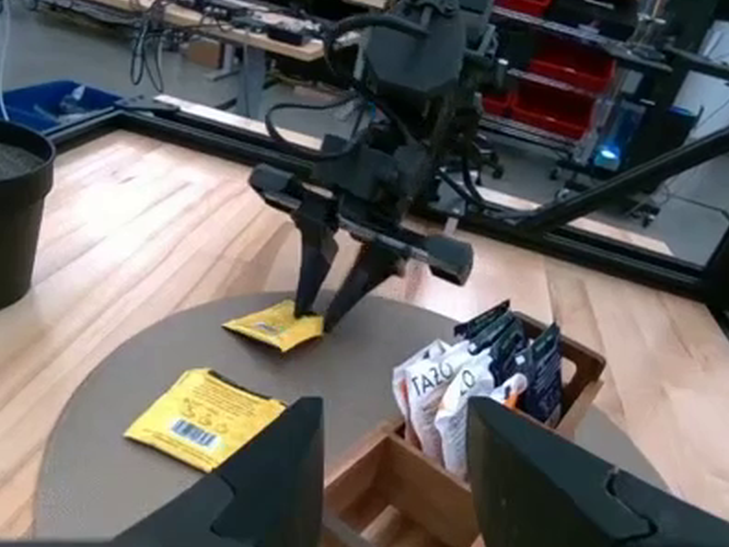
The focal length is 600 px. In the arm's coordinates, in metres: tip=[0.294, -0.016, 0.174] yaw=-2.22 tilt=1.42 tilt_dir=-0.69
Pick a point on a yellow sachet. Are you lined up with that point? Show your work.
Yellow sachet: pixel (201, 420)
Going straight down, the gripper lands: below the image
Offset right in the image ≈ -0.053 m
Offset up in the image ≈ 0.189 m
Image right, in the arm's axes = (cos(yaw), sin(yaw)) = (cos(-2.22), sin(-2.22)) = (-0.605, -0.797)
Image up, in the arm's axes = (-sin(yaw), cos(yaw)) = (0.797, -0.605)
Move = offset right × image right + offset up × image up = -0.053 × (-0.605, -0.797) + 0.189 × (0.797, -0.605) = (0.183, -0.072) m
Target = tip + move = (0.294, -0.016) + (0.183, -0.072) = (0.477, -0.088) m
Distance to move = √(0.183² + (-0.072)²) = 0.197 m
Lined up (within 0.02 m)? 0.197 ≥ 0.02, so no
